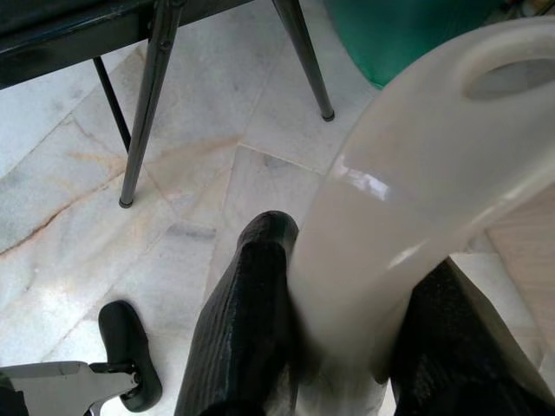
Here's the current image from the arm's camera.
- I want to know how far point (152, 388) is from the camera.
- About 598 mm.
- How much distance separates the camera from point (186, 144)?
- About 665 mm.
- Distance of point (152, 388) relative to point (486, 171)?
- About 675 mm.
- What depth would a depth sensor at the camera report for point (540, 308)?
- About 638 mm.
